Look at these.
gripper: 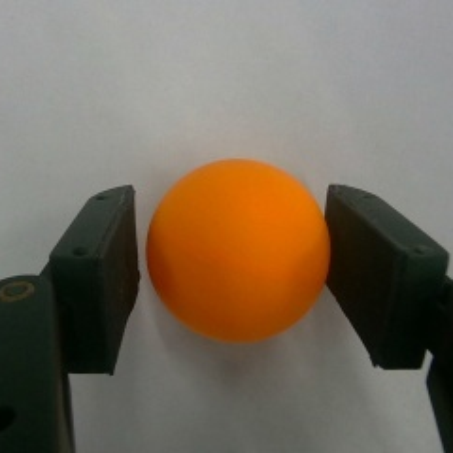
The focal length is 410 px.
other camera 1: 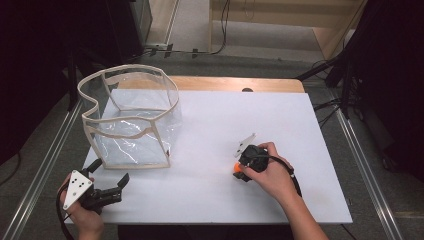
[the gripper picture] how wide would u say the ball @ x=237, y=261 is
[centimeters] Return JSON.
{"answer_cm": 3.7}
